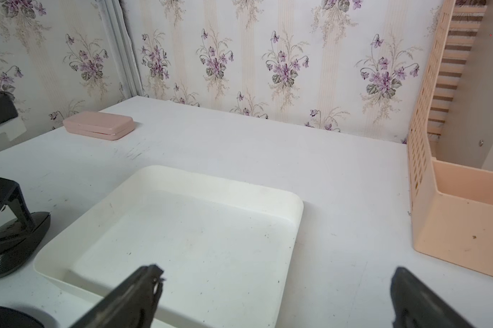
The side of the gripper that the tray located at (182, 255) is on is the left.
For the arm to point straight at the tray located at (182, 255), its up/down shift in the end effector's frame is 16.6 cm down.
